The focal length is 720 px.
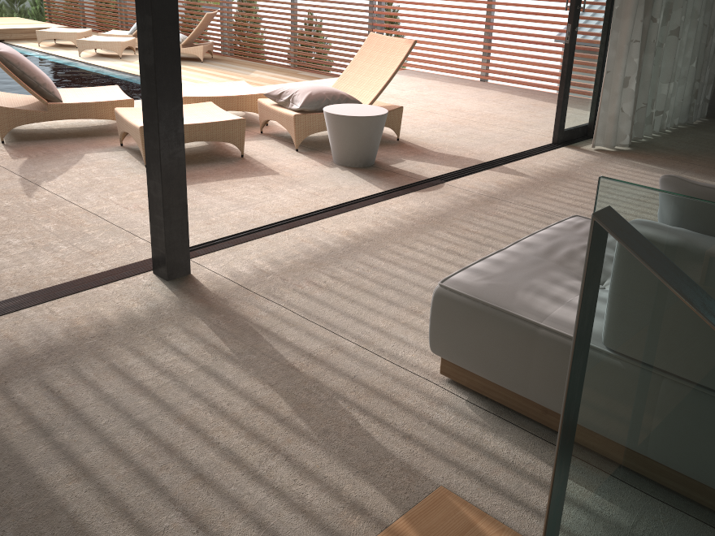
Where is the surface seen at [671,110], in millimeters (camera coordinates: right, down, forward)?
(2946, -1473, 6603)

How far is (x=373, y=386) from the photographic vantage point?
8.26 ft

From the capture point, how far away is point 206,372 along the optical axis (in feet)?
8.42

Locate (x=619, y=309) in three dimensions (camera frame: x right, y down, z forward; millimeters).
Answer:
(558, 89, 1528)

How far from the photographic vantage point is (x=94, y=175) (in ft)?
15.7

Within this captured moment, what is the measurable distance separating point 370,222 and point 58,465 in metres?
2.32

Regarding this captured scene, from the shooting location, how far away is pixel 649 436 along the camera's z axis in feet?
5.13

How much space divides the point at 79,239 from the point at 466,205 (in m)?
2.22

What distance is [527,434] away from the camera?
7.53 feet

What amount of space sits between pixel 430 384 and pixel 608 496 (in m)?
0.92

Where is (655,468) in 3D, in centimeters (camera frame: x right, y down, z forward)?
(64, 43, 157)

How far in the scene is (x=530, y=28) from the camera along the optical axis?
8.62m

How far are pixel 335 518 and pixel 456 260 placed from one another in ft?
6.14

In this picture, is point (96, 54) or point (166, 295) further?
point (96, 54)

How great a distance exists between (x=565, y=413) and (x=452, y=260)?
2187 mm

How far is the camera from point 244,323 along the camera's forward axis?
290 centimetres

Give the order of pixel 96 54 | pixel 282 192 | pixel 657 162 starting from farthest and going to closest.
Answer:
pixel 96 54
pixel 657 162
pixel 282 192

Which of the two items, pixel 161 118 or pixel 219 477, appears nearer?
pixel 219 477

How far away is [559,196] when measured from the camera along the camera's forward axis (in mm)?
4649

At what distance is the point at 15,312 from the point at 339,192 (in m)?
2.22

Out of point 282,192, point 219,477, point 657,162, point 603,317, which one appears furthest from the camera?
point 657,162

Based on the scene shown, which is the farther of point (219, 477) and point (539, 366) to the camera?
point (539, 366)

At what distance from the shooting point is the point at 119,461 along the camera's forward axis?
6.94ft
